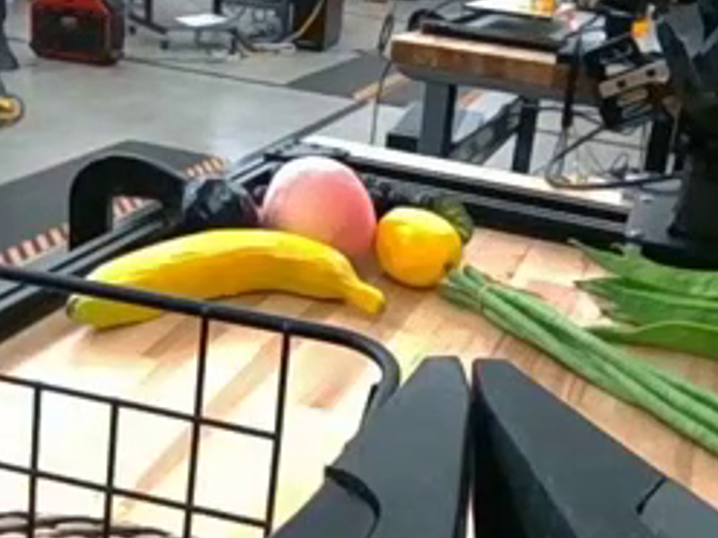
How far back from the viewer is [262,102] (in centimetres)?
452.6

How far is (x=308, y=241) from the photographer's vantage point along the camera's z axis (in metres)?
0.586

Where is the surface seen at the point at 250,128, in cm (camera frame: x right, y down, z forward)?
(-46.7, -61.1, 407.5)

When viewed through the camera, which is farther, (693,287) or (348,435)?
(693,287)

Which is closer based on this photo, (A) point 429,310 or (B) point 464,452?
(B) point 464,452

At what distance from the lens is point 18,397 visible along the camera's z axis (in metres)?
0.459

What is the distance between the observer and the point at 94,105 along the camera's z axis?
4.204 meters

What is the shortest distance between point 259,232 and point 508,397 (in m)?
0.496

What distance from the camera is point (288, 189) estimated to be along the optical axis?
62.7 cm

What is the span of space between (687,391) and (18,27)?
16.981 ft

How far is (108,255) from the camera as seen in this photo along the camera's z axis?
23.55 inches

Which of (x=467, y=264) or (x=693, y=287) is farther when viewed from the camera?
(x=467, y=264)

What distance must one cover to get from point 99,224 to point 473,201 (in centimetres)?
29.7

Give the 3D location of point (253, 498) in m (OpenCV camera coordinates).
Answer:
(-0.045, 0.098, 0.406)

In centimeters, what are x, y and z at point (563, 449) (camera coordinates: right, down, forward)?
(1.7, 1.5, 8.0)

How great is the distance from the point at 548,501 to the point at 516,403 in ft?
0.066

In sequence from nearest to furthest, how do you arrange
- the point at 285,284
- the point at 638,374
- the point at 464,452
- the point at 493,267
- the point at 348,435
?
the point at 464,452
the point at 348,435
the point at 638,374
the point at 285,284
the point at 493,267

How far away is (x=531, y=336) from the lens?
561 mm

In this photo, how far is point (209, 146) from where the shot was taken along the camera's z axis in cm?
379.4

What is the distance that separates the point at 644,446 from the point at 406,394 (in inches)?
16.07

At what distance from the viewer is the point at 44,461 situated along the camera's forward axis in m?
0.417

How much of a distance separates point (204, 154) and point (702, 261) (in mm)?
3165

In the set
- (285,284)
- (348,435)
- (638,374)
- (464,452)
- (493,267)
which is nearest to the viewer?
(464,452)
